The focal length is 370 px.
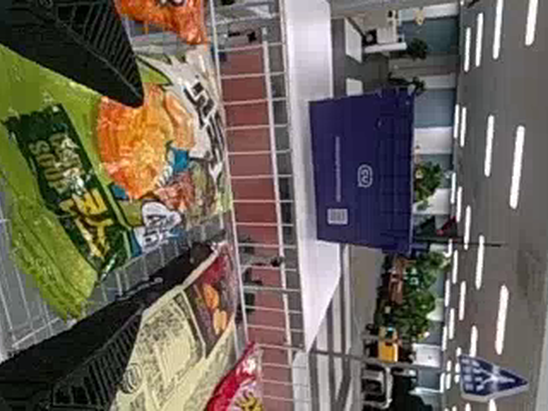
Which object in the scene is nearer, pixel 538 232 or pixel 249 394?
pixel 249 394

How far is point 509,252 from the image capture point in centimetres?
525.3

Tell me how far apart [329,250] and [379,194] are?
427 millimetres

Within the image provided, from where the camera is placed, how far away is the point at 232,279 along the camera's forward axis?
0.38 metres

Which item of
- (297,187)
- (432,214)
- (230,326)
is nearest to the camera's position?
(230,326)

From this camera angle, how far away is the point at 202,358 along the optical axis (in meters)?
0.31

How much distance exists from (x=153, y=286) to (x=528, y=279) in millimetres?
5571

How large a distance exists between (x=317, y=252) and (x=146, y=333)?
115.6cm

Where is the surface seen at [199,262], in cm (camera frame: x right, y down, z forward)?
(-6.7, 5.2, 34.0)

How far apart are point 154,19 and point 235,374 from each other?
1.192ft

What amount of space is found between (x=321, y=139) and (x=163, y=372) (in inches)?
41.95

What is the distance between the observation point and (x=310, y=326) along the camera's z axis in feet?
4.45

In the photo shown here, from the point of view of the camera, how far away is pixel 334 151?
4.049 ft

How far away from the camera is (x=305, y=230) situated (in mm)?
1233

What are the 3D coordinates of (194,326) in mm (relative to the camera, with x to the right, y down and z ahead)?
(-63, 97, 300)

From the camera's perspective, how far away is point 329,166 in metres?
1.26

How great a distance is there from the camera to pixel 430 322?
9481mm

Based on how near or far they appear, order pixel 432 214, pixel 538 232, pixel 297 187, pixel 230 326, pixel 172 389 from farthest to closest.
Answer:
pixel 432 214 → pixel 538 232 → pixel 297 187 → pixel 230 326 → pixel 172 389

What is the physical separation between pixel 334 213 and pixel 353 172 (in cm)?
16.6

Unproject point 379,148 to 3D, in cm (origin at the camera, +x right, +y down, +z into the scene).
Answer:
(33.5, -18.3, 116.2)

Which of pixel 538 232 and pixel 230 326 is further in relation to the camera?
pixel 538 232

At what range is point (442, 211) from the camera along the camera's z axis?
8872mm
